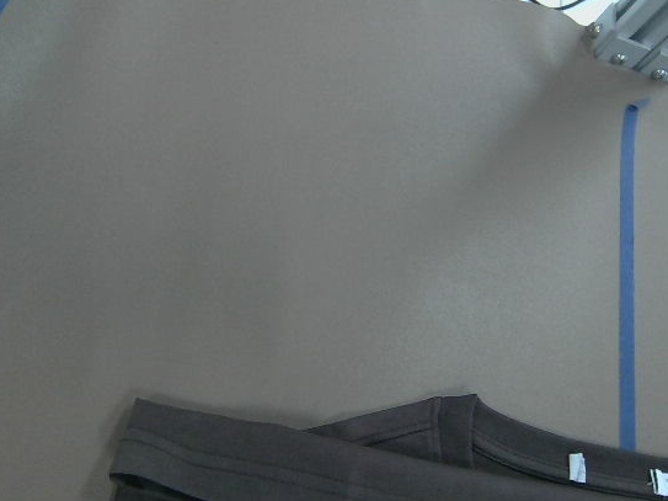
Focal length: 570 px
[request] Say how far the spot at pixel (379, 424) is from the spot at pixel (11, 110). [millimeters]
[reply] My estimate is 251 mm.
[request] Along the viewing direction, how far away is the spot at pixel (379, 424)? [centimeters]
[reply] The camera is 28.5 cm from the spot at pixel (379, 424).
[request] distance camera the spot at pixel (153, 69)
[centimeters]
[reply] I'd estimate 32.8 cm.
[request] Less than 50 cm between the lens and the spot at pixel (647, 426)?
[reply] yep
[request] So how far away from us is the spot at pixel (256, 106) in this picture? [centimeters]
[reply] 33.6 cm.
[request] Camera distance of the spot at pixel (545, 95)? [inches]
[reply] The spot at pixel (545, 95) sits about 15.4 in away.
